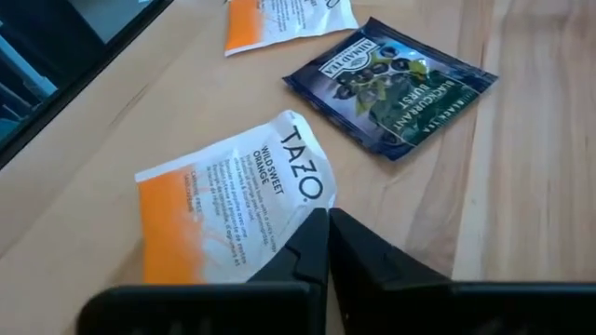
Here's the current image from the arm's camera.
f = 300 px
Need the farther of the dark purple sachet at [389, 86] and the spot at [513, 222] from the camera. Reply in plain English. The dark purple sachet at [389, 86], it's more distant.
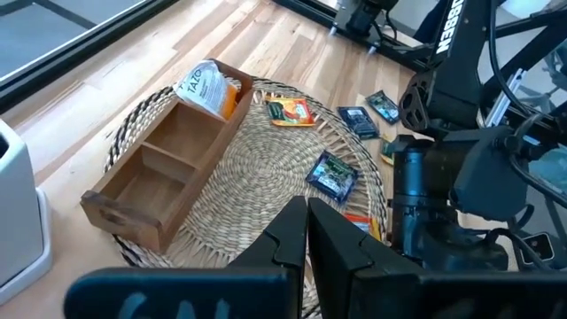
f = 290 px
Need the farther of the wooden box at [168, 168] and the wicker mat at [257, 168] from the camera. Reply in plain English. The wicker mat, it's more distant.
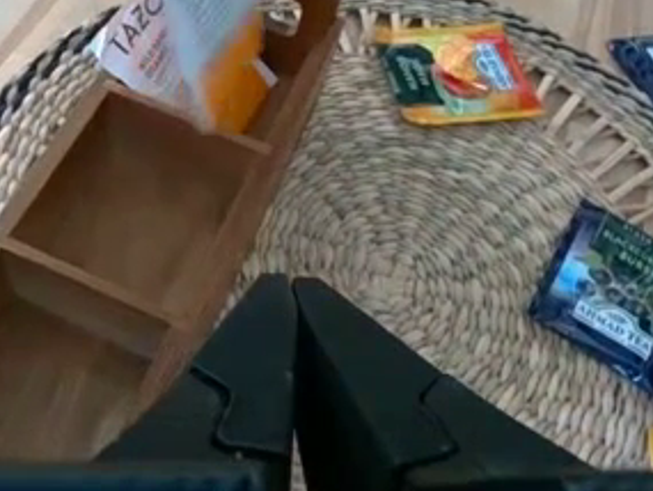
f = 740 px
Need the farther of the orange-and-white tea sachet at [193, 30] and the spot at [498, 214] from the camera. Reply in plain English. The spot at [498, 214], it's more distant.
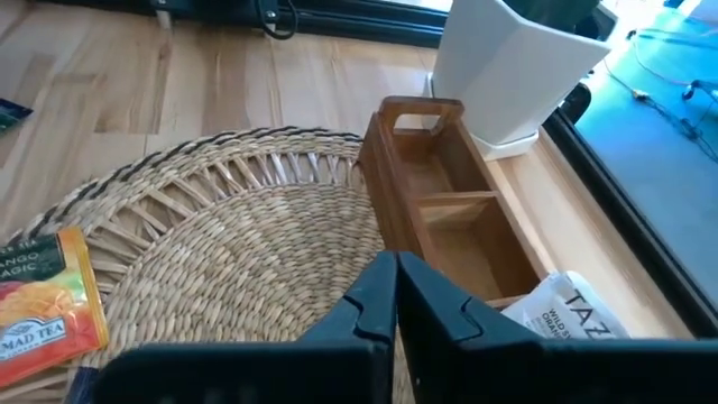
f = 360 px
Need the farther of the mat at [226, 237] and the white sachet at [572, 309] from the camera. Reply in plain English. The mat, it's more distant.
